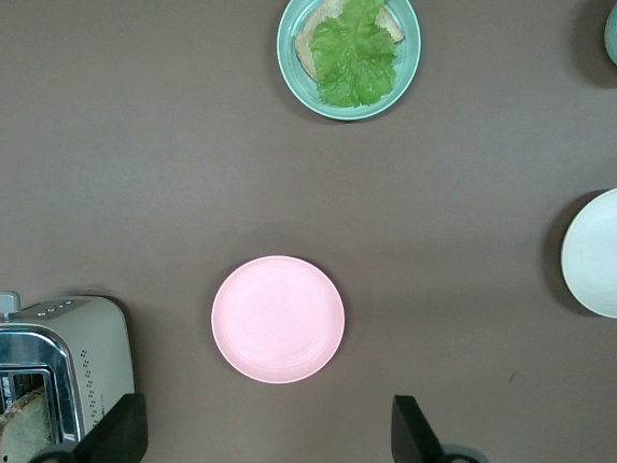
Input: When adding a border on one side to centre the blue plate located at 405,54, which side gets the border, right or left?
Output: Right.
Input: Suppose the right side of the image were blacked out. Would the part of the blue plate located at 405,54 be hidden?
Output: Yes.
